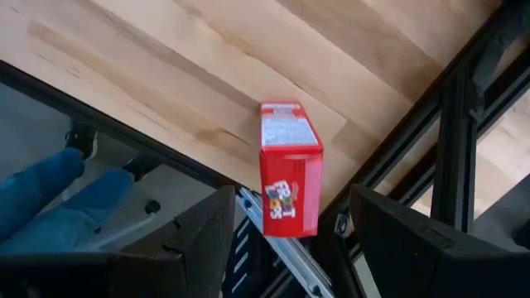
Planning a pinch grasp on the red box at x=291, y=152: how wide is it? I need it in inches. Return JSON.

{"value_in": 1.6}

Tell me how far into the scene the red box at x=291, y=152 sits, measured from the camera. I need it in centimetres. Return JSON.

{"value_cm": 17.5}

